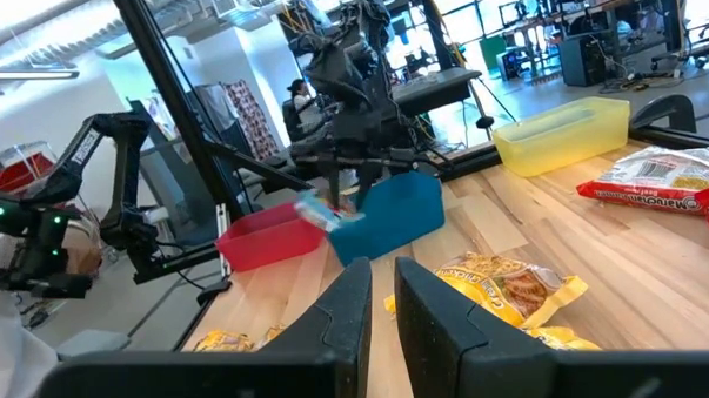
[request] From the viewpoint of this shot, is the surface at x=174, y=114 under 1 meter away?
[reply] yes
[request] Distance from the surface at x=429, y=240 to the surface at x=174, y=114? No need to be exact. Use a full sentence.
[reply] The estimated distance from the surface at x=429, y=240 to the surface at x=174, y=114 is 0.5 meters.
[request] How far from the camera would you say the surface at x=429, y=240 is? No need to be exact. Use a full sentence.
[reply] The distance from the camera to the surface at x=429, y=240 comes out to 0.5 meters.
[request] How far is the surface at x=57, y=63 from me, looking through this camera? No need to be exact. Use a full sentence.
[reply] Looking through the camera, the surface at x=57, y=63 is about 4.0 meters away.
